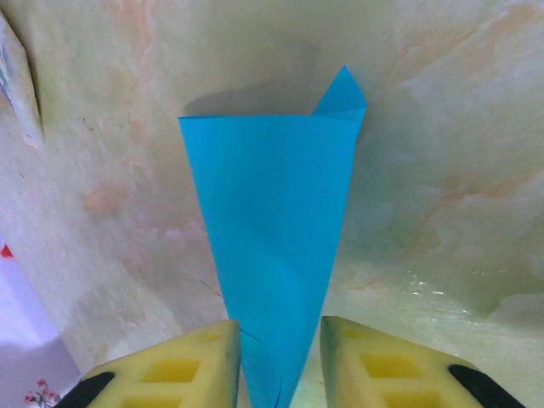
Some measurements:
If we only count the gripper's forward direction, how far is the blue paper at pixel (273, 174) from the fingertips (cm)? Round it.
3
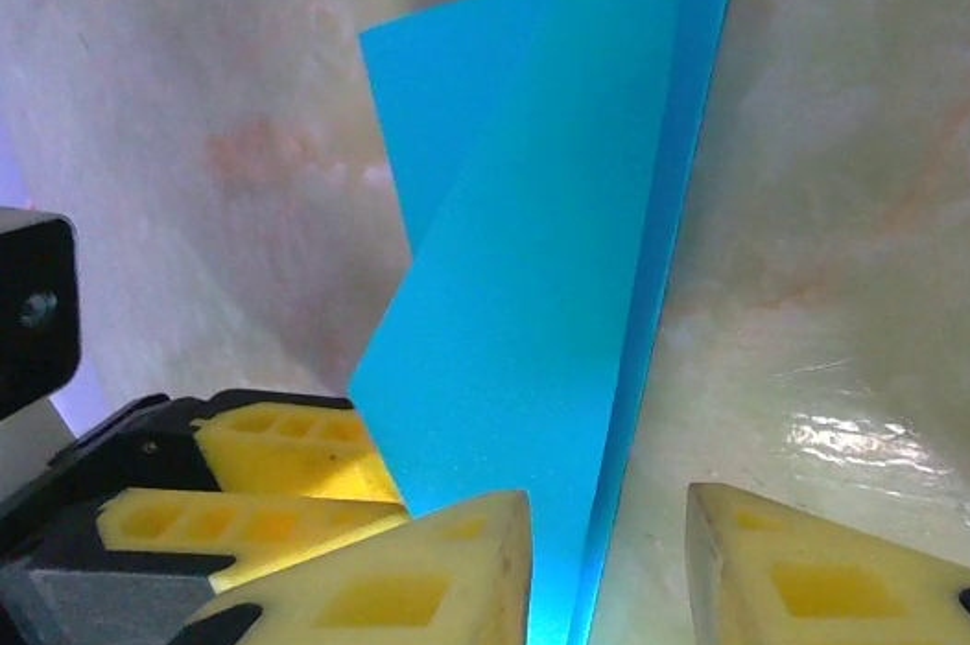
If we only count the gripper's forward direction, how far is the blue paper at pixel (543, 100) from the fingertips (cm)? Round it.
3
